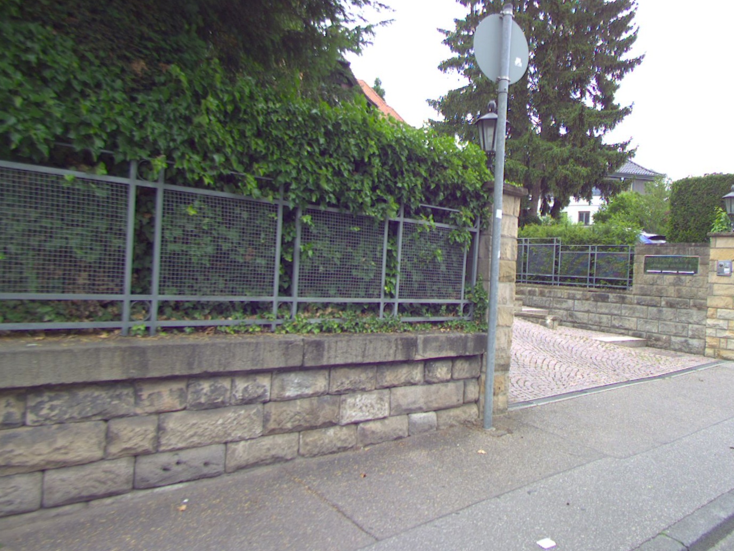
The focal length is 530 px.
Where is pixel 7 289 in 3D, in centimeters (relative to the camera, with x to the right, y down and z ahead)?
(-189, 7, 292)

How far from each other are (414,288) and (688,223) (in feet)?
28.0

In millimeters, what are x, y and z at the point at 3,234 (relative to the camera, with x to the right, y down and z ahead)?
(-1887, -203, 2888)

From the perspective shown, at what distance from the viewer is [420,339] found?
418 cm

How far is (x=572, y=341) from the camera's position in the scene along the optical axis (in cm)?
859

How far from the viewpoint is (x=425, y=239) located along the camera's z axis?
4475 millimetres

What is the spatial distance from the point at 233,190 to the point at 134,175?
63 cm

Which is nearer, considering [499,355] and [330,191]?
[330,191]

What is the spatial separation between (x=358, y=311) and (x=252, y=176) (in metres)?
1.28

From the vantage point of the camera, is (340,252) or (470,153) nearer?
(340,252)

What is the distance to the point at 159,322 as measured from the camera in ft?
10.5

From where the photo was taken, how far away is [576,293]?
11.1 metres

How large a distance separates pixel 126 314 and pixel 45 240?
21.8 inches

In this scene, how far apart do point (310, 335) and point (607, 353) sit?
20.1 ft

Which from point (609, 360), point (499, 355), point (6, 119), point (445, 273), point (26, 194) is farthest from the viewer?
point (609, 360)

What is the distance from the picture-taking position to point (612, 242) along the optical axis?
10737 mm

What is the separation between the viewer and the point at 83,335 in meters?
3.01

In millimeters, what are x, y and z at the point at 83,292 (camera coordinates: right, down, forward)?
(-1557, 89, 3021)

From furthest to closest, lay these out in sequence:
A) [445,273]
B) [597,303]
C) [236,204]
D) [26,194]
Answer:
[597,303] → [445,273] → [236,204] → [26,194]

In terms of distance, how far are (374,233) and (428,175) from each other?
2.35ft

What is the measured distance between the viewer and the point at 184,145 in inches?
129

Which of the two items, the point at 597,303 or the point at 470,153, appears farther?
the point at 597,303

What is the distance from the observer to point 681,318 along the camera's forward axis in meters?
9.34
